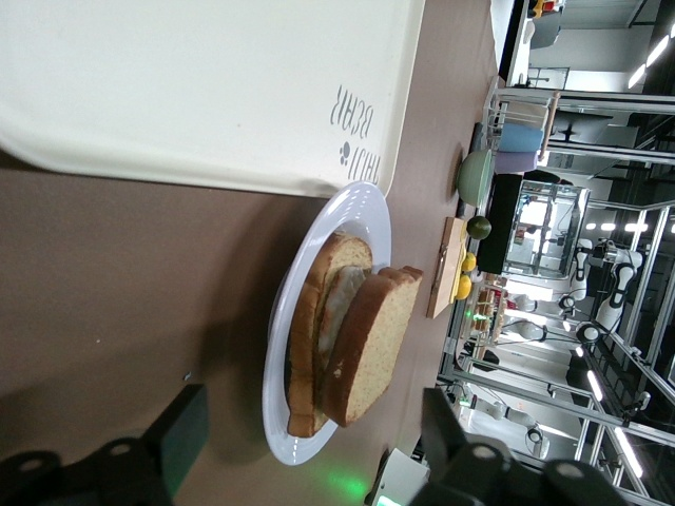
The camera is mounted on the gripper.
what's the x/y/z offset of the brown bread slice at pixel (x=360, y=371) from the fingertips in cm? camera axes: x forward, y right, z up

(8.8, 2.2, -0.8)

